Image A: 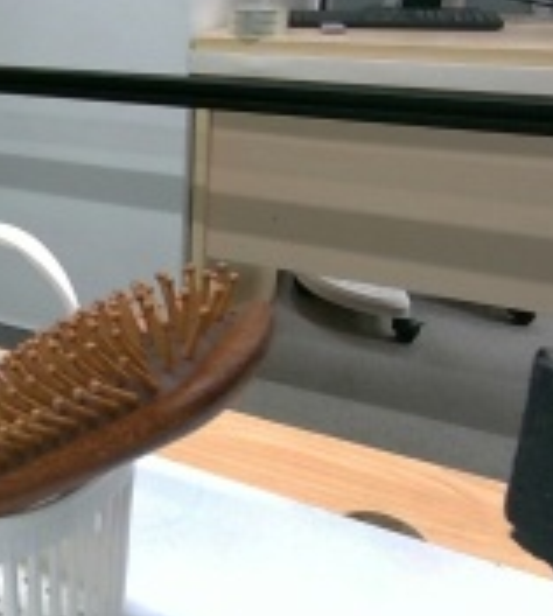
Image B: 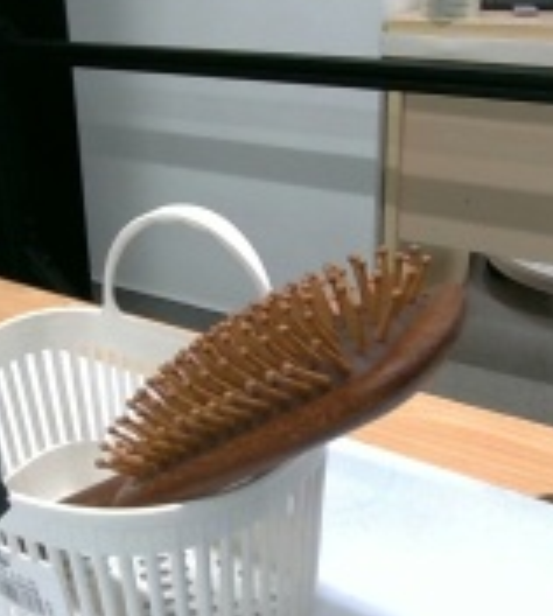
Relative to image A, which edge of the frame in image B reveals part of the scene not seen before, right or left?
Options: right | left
left
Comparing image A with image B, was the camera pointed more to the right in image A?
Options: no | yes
yes
